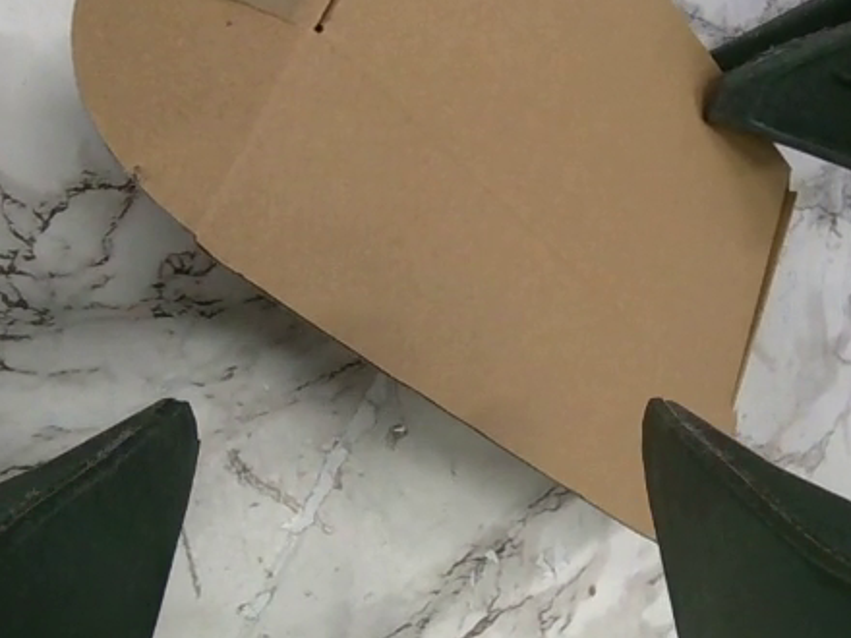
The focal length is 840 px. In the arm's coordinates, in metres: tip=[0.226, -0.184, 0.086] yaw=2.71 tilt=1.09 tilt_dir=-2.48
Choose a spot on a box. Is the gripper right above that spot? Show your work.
Box: at (405, 118)
Where the gripper would land: (221, 396)
Gap right in the picture: about 0.012 m
Gap up in the picture: about 0.060 m
Picture right, in the arm's axes = (cos(yaw), sin(yaw)) = (cos(2.71), sin(2.71)) = (-0.908, 0.418)
Picture up, in the arm's axes = (-sin(yaw), cos(yaw)) = (-0.418, -0.908)
Move = gap right * picture right + gap up * picture up = 0.012 * (-0.908, 0.418) + 0.060 * (-0.418, -0.908) = (-0.036, -0.049) m
New position = tip + move = (0.226, -0.184) + (-0.036, -0.049) = (0.190, -0.233) m
Length of the move = sqrt((-0.036)^2 + (-0.049)^2) = 0.061 m
Lined up (within 0.02 m)? 0.061 >= 0.02, so no
